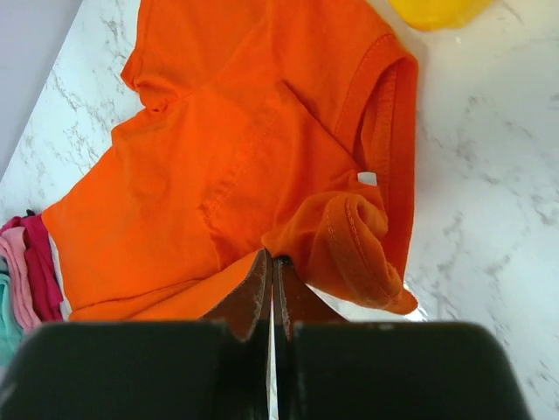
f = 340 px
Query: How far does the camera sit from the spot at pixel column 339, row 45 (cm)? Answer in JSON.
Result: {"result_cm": 23.6}
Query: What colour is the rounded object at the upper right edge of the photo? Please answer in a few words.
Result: Bright yellow.
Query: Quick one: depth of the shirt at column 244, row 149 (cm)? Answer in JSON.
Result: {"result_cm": 30.0}
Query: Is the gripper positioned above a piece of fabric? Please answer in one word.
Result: Yes
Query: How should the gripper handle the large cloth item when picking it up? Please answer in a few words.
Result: Pinch a raised fold gently.
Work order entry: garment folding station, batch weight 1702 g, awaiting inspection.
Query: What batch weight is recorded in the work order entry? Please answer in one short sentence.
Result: The recorded batch weight is 1702 g.
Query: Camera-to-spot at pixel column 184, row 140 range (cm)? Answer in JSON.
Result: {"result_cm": 34.4}
